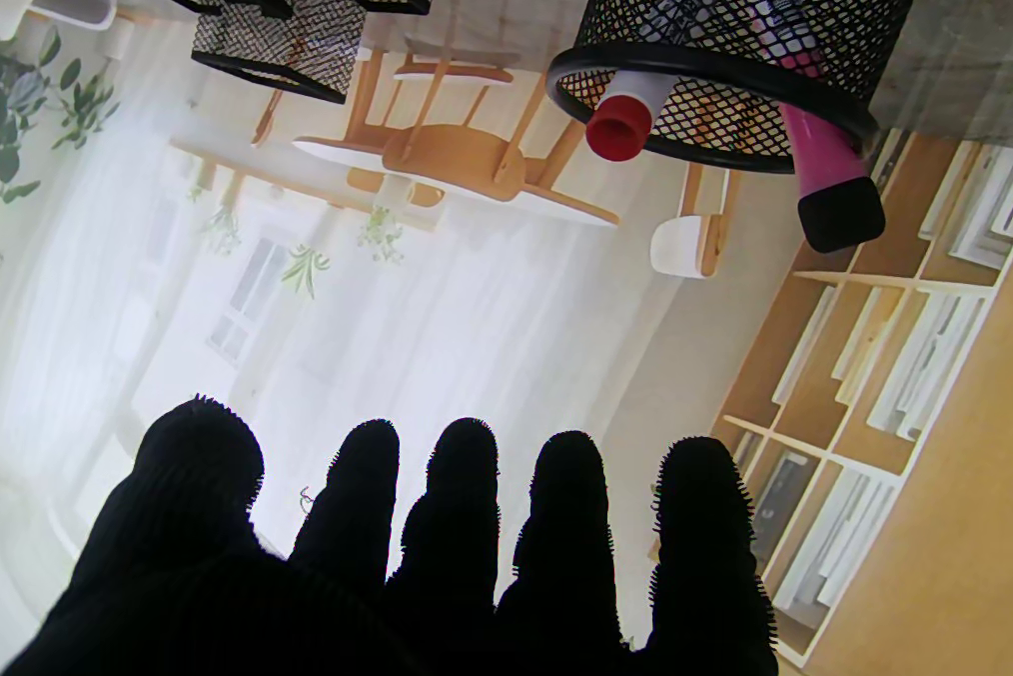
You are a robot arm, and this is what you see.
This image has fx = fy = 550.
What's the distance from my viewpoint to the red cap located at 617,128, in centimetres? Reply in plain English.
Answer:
The red cap located at 617,128 appears at a camera distance of 12.9 centimetres.
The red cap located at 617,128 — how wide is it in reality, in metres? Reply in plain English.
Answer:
The real width of the red cap located at 617,128 is roughly 0.014 metres.
